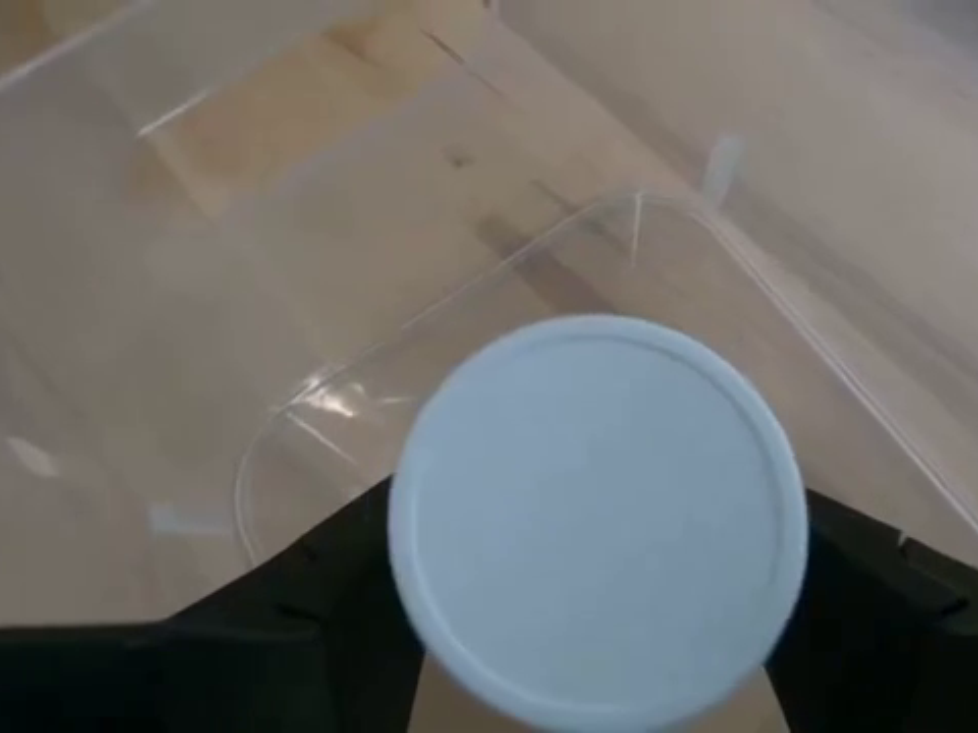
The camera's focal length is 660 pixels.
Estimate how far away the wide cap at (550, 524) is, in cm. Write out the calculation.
Real size ≈ 4.3 cm
Edges: (388, 524), (807, 524)
Size in the image = 807 - 388 = 419 px
Depth = focal length × real size / size in the image = 660 × 4.3 / 419 = 6.8 cm
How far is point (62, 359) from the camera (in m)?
0.152
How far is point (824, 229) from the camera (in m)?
0.142
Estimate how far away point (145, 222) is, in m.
0.161
